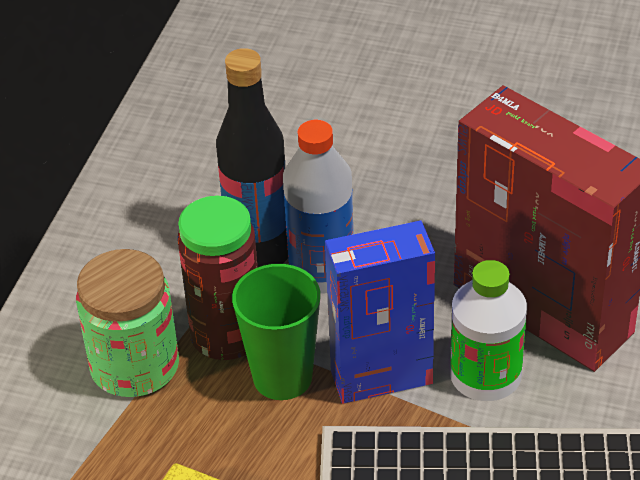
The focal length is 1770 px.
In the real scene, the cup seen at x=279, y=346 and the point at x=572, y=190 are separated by 0.3 meters, point to point.
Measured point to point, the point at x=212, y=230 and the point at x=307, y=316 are 0.1 meters apart.
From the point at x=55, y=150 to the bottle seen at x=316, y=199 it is 1.6 meters.
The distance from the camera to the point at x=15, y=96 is 3.2 meters.
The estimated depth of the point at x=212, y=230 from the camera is 1.5 meters.
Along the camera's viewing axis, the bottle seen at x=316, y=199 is 1.5 meters out.
